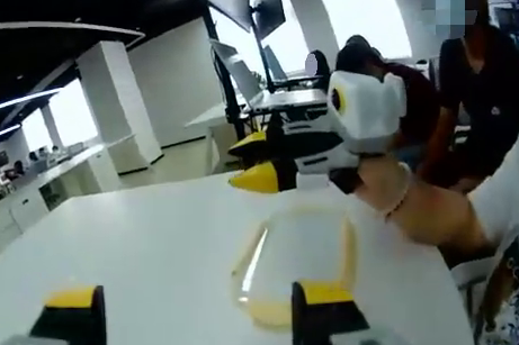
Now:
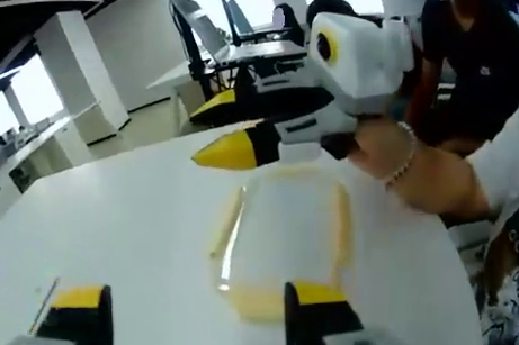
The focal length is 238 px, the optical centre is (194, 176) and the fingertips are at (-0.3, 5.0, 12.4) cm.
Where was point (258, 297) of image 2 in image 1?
[273, 308]
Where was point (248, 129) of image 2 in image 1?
[273, 162]
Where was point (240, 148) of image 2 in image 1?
[266, 175]
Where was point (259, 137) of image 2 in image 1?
[281, 168]
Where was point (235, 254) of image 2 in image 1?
[255, 273]
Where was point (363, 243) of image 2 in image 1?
[367, 268]
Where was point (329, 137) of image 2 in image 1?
[336, 171]
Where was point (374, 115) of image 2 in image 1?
[374, 154]
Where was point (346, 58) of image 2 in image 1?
[351, 108]
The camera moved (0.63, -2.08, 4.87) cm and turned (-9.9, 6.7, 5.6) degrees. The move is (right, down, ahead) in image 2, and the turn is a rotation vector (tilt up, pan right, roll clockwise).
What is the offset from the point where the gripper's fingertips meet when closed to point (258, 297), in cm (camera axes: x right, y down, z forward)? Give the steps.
Match in image 1: (273, 308)
Lens distortion: too large to triangulate
Depth ≈ 20.4 cm
Right of the camera ≈ 6.2 cm
Down from the camera ≈ 11.8 cm
Offset = (right, down, depth) - fingertips = (6.2, 11.8, 20.4) - (-0.3, 5.0, 12.4) = (6.5, 6.8, 8.0) cm
Would the fingertips close on that exact spot? no
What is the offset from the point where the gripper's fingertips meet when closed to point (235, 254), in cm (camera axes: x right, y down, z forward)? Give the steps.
Match in image 1: (255, 273)
Lens distortion: too large to triangulate
Depth ≈ 25.9 cm
Right of the camera ≈ 4.7 cm
Down from the camera ≈ 9.0 cm
Offset = (right, down, depth) - fingertips = (4.7, 9.0, 25.9) - (-0.3, 5.0, 12.4) = (5.0, 4.0, 13.5) cm
Would the fingertips close on that exact spot? no
